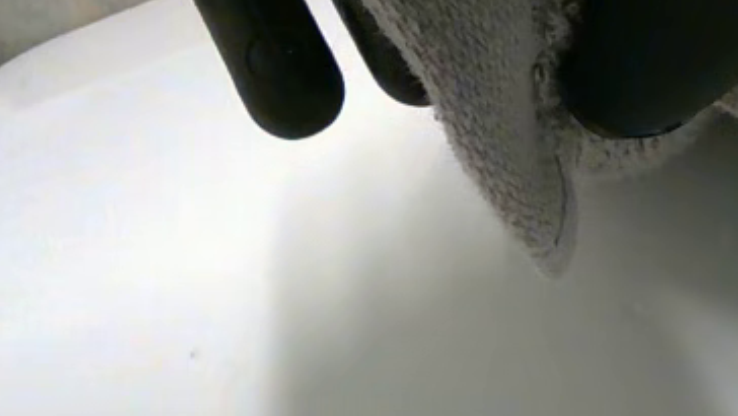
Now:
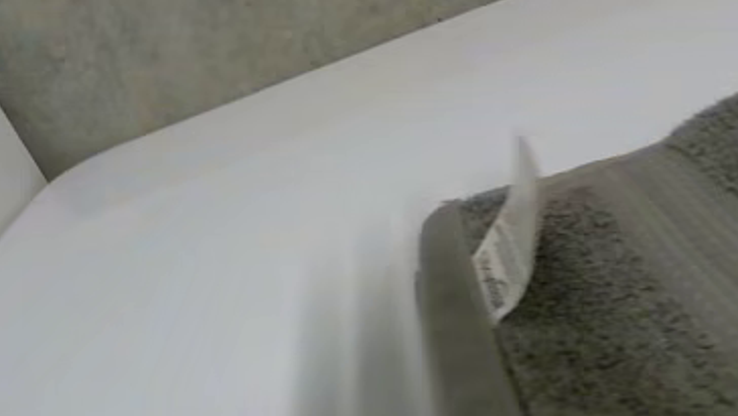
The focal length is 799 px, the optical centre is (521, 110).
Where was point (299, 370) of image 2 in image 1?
[255, 250]
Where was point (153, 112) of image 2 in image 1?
[95, 0]
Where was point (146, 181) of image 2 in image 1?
[91, 70]
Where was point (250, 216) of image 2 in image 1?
[200, 100]
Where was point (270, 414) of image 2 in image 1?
[226, 295]
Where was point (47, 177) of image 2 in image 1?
out of view
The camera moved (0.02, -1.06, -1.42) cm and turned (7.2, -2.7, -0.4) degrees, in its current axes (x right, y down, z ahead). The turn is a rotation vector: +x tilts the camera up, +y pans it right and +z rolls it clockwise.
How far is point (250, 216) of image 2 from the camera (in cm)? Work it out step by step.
Match in image 1: (200, 100)
Lens distortion: small
With the camera's turn undone = (200, 100) rotated by (-7.2, 2.7, 0.4) degrees = (241, 198)
Disparity in y = 198 − 216 = -18 px
Pixels from centre = 198 − 110 = 88 px
Depth = (focal length × move down − pixels from centre × move ahead) ÷ disparity = (799 × (-1.06) − 88 × (-1.42)) ÷ (-18) = (-846.94 − (-124.96)) ÷ (-18) = -721.98 ÷ (-18) = 40.1 cm
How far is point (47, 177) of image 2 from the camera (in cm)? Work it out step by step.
Match in image 1: out of view, so can't triangulate
Depth ≈ 63.2 cm
